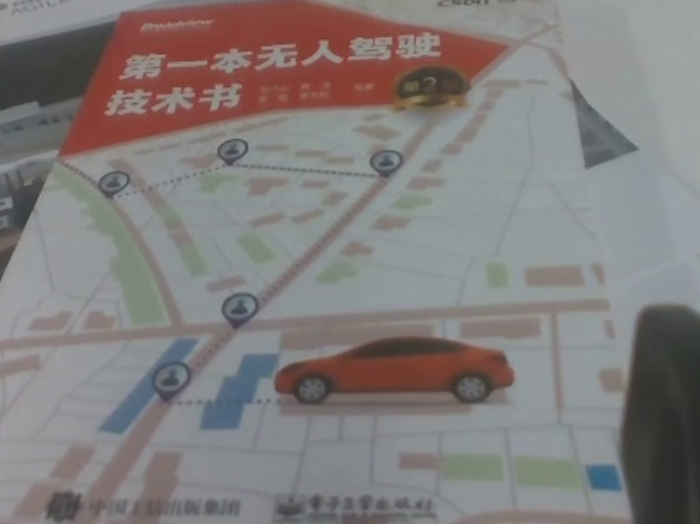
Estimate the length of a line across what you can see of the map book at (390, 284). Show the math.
Physical span: about 17.9 cm
Opposite edges: (0, 284), (605, 284)
Span in the image = 605 - 0 = 605 px
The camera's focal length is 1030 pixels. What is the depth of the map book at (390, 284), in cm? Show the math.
Distance = focal length * physical span / span in the image = 1030 * 17.9 / 605 = 30.5 cm
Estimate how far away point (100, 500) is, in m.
0.256
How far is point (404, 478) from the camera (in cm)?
24.7
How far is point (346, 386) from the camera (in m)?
0.271
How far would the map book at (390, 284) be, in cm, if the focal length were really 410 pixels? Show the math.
Distance = focal length * physical span / span in the image = 410 * 17.9 / 605 = 12.1 cm
